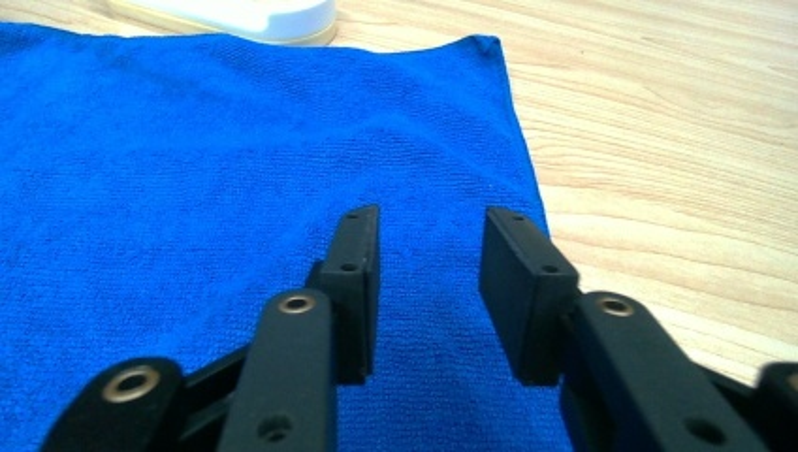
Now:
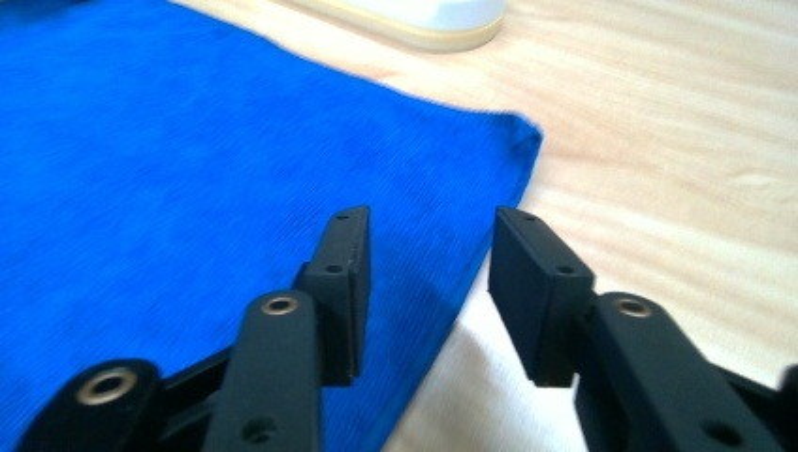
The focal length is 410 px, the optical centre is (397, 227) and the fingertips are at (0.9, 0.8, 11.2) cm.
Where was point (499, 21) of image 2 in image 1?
[332, 27]
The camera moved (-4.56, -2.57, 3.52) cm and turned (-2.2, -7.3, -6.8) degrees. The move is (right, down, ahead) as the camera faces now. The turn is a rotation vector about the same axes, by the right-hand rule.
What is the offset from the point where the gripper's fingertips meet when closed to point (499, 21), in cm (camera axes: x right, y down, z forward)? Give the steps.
In image 1: (332, 27)
Lens distortion: small
With the camera's turn undone = (332, 27) rotated by (2.2, 7.3, 6.8) degrees = (409, 6)
Shift in x = 409 - 499 = -90 px
Pixels from centre = 409 - 397 = 12 px
Depth = (focal length * move right - pixels from centre * move ahead) / shift = (410 * (-4.56) - 12 * 3.52) / (-90) = (-1869.6 - 42.24) / (-90) = -1911.84 / (-90) = 21.2 cm
Right of the camera = (x - centre x) * depth / focal length = (499 - 397) * 21.2 / 410 = 5.3 cm
Down from the camera = (y - centre y) * depth / focal length = (21 - 227) * 21.2 / 410 = -10.7 cm
Offset = (right, down, depth) - fingertips = (5.3, -10.7, 21.2) - (0.9, 0.8, 11.2) = (4.4, -11.5, 10.0) cm
Between the fingers? no
